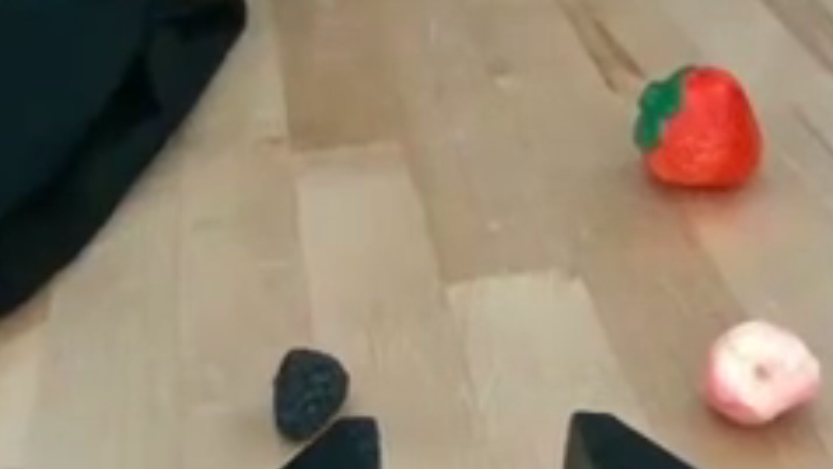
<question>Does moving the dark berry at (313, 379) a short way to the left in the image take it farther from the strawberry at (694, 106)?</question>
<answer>yes</answer>
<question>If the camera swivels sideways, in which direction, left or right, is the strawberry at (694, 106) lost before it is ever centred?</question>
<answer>left</answer>
